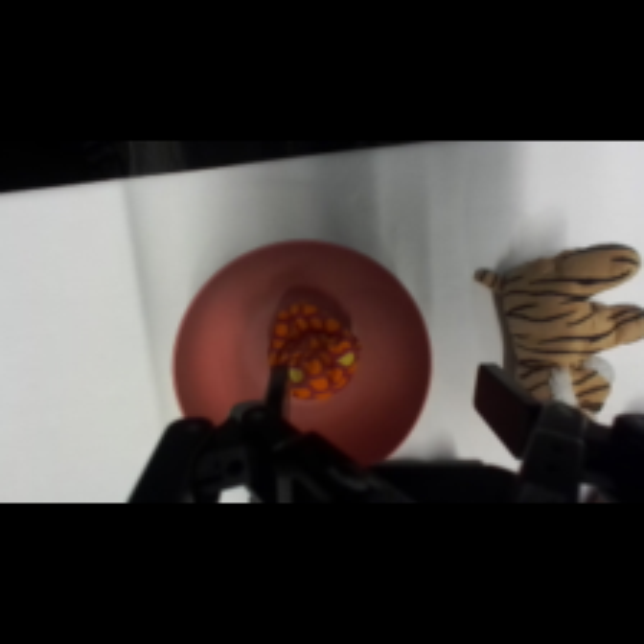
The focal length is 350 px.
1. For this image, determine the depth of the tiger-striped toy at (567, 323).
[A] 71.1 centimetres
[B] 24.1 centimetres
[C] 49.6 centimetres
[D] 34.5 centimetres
B
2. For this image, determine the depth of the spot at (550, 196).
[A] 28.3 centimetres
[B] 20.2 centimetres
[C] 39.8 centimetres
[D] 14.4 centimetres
A
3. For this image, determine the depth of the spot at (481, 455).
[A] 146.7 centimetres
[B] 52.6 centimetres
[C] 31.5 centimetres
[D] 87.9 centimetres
C
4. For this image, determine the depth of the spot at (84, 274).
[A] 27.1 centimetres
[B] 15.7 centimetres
A
